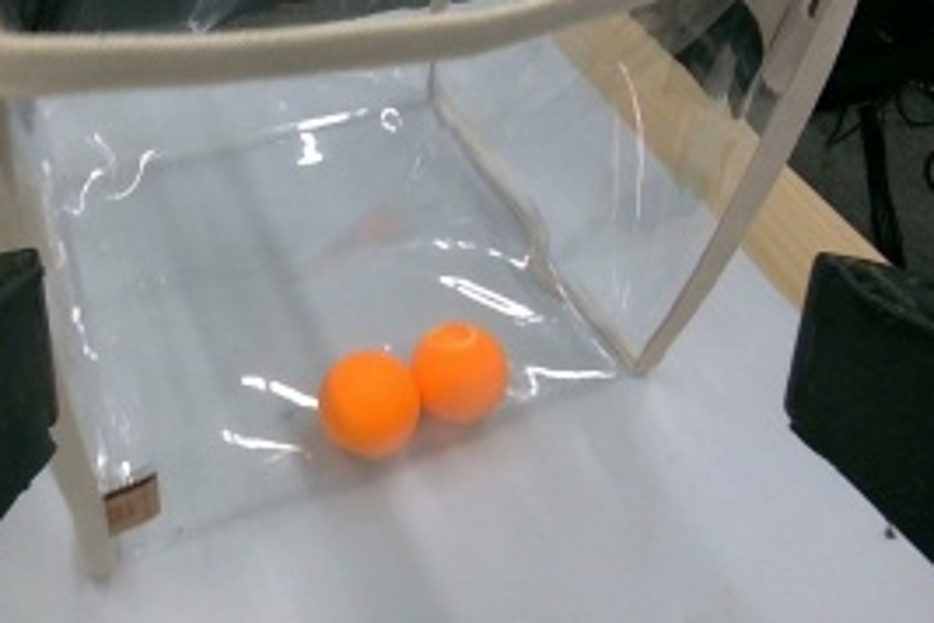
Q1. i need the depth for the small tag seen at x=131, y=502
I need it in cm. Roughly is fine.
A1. about 24cm

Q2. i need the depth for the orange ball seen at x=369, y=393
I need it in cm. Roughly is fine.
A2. about 29cm

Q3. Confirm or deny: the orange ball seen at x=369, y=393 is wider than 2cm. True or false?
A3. true

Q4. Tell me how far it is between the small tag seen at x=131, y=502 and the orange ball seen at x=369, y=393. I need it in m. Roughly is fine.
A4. about 0.09m

